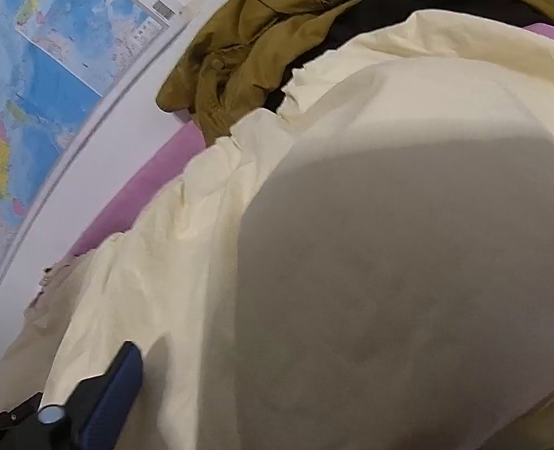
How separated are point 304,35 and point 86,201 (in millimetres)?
451

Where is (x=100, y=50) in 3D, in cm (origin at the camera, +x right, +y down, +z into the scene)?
(-23.3, -25.2, 37.6)

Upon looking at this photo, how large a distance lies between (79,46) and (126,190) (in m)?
0.251

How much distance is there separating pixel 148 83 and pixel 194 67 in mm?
92

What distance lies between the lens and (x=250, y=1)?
0.317 m

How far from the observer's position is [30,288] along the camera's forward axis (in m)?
0.617

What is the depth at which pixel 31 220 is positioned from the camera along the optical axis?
51.7 cm

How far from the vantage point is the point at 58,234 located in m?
0.546

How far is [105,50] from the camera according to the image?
378 mm

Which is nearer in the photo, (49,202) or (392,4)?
(392,4)

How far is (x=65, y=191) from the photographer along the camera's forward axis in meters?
0.498

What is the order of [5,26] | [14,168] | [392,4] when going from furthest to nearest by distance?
1. [14,168]
2. [5,26]
3. [392,4]

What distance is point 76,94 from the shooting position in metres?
0.405

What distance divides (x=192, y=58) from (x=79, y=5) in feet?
0.628

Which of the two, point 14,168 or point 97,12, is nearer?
point 97,12

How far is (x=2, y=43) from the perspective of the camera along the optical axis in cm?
32.0

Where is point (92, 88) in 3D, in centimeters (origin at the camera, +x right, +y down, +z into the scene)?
(-25.8, -20.8, 40.7)
